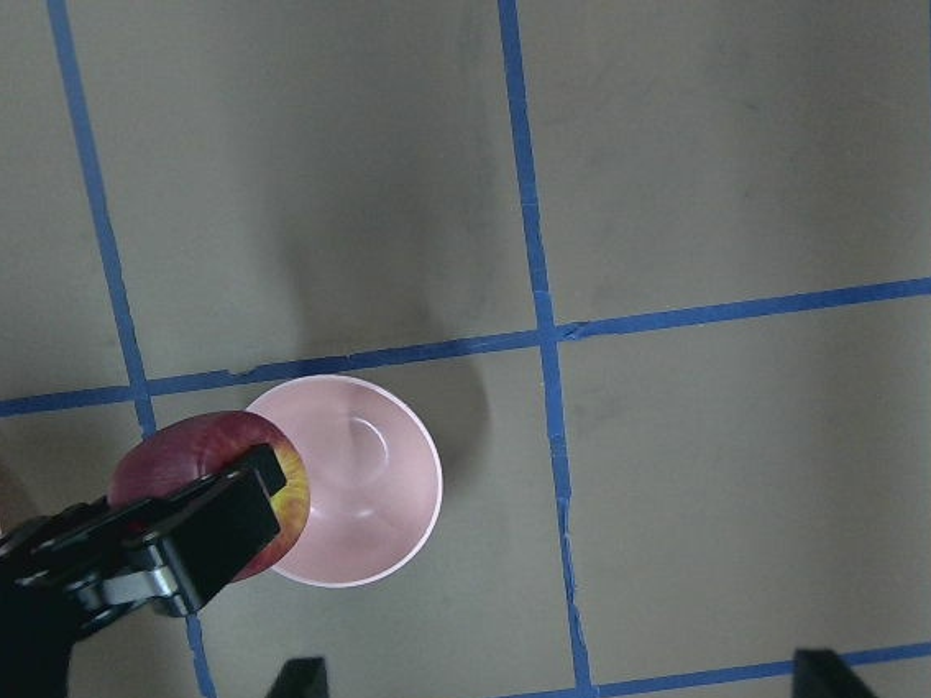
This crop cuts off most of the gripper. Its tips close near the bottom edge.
> How far does the hand need to go straight ahead to be even with the bowl at x=370, y=452? A rough figure will do.
300 millimetres
> The bowl at x=370, y=452, relative to the gripper: left side or right side?
left
